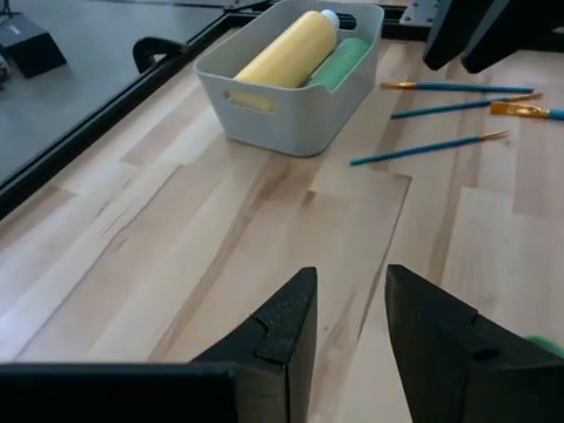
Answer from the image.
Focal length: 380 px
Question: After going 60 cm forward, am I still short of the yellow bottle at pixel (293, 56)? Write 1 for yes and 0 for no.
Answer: 0

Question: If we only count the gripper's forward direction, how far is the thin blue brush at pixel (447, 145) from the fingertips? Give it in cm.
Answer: around 28.4 cm

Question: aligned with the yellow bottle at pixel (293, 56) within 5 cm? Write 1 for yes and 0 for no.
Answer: 0

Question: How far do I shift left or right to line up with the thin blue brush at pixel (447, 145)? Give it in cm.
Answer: right: 12.0 cm

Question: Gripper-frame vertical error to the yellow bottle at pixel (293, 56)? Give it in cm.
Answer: up: 7.5 cm

